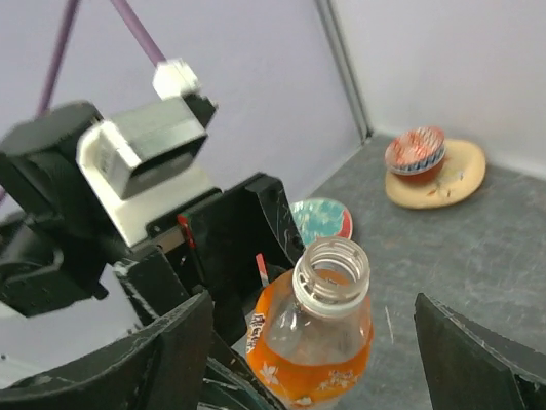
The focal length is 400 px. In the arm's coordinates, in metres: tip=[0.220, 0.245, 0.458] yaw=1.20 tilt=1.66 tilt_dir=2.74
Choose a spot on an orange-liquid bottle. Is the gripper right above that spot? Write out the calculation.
Orange-liquid bottle: pixel (311, 331)
Where the gripper would land: (332, 332)
Offset right in the picture: about -0.009 m
Offset up in the picture: about 0.003 m
Picture right, in the arm's axes = (cos(yaw), sin(yaw)) = (cos(1.20), sin(1.20)) = (0.362, 0.932)
Picture up, in the arm's axes = (-sin(yaw), cos(yaw)) = (-0.932, 0.362)
Move = offset right * picture right + offset up * picture up = -0.009 * (0.362, 0.932) + 0.003 * (-0.932, 0.362) = (-0.006, -0.007) m
Target = tip + move = (0.220, 0.245) + (-0.006, -0.007) = (0.214, 0.238) m
Distance to move = sqrt((-0.006)^2 + (-0.007)^2) = 0.009 m
Lined up (within 0.02 m)? 0.009 < 0.02, so yes
